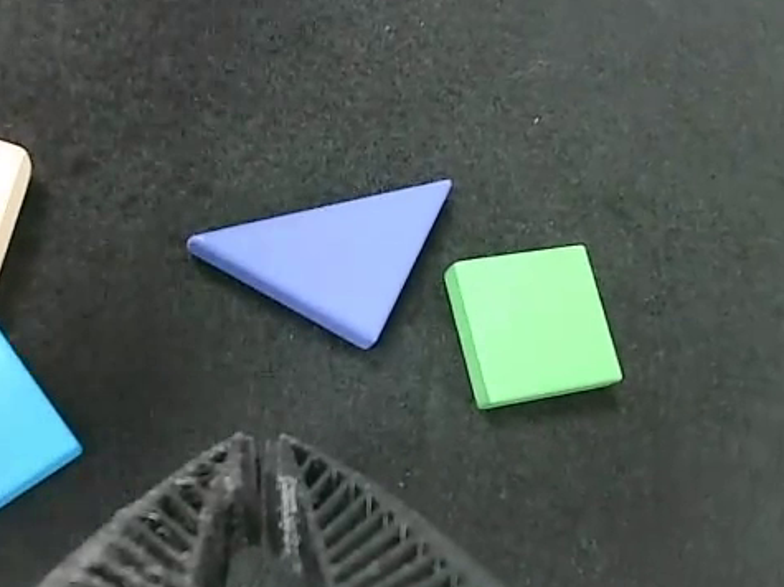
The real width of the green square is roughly 37 millimeters.
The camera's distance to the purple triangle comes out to 173 millimeters.
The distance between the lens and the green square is 177 millimeters.
